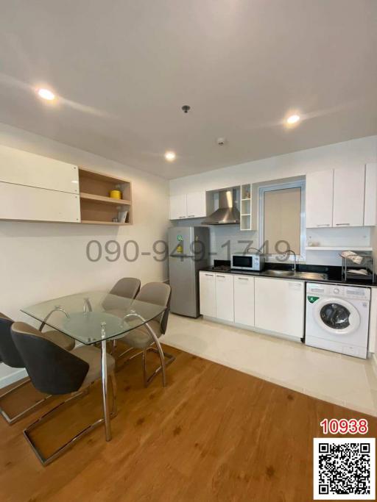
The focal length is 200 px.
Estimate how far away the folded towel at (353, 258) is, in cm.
243.0
